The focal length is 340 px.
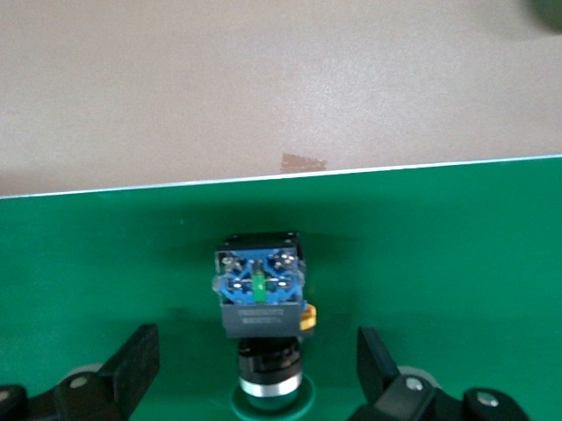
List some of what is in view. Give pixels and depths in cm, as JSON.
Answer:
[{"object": "green-capped button", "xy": [262, 306], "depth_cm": 14.5}]

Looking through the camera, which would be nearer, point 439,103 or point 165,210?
point 165,210

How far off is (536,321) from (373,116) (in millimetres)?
140

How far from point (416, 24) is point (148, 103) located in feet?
0.586

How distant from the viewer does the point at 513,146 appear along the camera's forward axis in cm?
21.1

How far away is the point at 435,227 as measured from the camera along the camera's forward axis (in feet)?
0.509

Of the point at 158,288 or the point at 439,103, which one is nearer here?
the point at 158,288

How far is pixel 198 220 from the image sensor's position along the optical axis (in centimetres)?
16.3

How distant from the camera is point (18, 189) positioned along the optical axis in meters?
0.245

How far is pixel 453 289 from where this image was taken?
15.8cm

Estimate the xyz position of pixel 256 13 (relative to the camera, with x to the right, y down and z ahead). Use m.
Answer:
(-0.017, -0.126, 0.214)

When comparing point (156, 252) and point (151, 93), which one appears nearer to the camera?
point (156, 252)

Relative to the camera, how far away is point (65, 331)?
177 millimetres

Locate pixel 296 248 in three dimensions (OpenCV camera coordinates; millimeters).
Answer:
(6, 16, 147)

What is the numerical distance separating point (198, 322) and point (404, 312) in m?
0.102

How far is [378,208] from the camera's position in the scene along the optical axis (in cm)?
15.6

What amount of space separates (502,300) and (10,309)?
0.809 ft

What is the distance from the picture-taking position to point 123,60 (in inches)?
8.87
